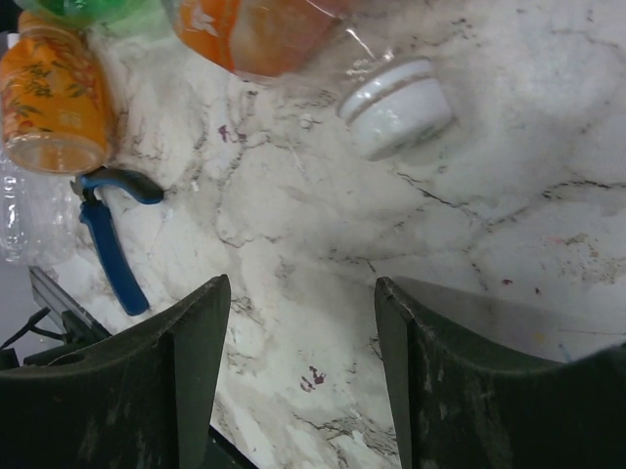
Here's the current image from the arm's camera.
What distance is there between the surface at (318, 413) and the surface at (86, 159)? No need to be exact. 245 millimeters.
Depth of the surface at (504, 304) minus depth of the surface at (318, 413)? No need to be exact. -73 millimeters.
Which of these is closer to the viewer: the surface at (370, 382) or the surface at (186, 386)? The surface at (186, 386).
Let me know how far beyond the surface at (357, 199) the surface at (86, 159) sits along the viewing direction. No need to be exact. 130 millimeters.
